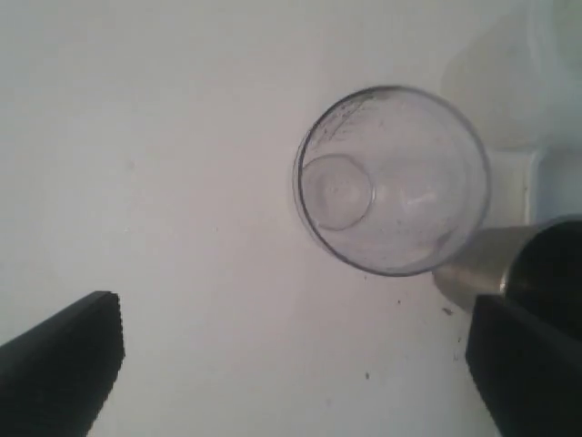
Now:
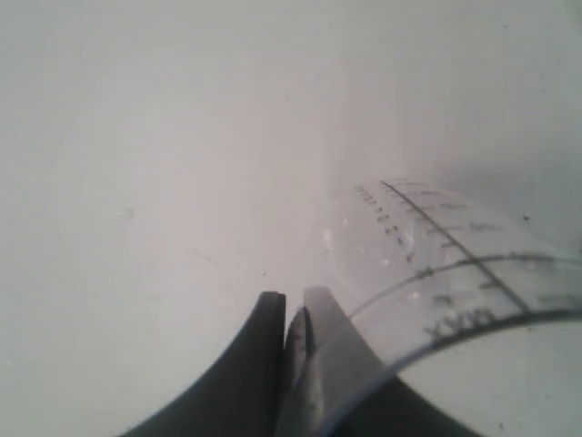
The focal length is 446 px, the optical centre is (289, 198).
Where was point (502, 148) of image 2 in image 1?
[396, 176]
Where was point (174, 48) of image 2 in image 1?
[201, 63]
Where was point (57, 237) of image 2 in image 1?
[83, 167]
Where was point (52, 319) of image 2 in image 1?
[60, 227]
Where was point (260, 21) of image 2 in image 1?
[261, 60]
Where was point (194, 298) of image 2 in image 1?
[171, 233]
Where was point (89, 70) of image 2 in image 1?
[140, 62]
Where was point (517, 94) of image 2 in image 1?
[410, 144]
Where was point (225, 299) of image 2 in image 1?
[194, 238]
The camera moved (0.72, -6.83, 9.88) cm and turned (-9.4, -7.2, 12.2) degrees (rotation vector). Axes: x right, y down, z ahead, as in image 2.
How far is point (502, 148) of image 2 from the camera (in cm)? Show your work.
Same point in image 1: (396, 176)
Lens distortion: small
Corrected for the turn = (396, 176) rotated by (9.4, 7.2, -12.2) degrees = (445, 69)
Disparity in y = 69 - 148 = -79 px
Pixels from centre = 69 - 198 = -129 px
Depth = (focal length * move down - pixels from centre * move ahead) / disparity = (446 * (-6.83) - (-129) * 9.88) / (-79) = (-3046.18 - (-1274.52)) / (-79) = -1771.66 / (-79) = 22.4 cm
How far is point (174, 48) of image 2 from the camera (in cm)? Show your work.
Same point in image 1: (201, 63)
Lens distortion: small
Corrected for the turn = (201, 63) rotated by (9.4, 7.2, -12.2) degrees = (219, 0)
Disparity in y = 0 - 48 = -48 px
Pixels from centre = 0 - 198 = -198 px
Depth = (focal length * move down - pixels from centre * move ahead) / disparity = (446 * (-6.83) - (-198) * 9.88) / (-48) = (-3046.18 - (-1956.24)) / (-48) = -1089.94 / (-48) = 22.7 cm
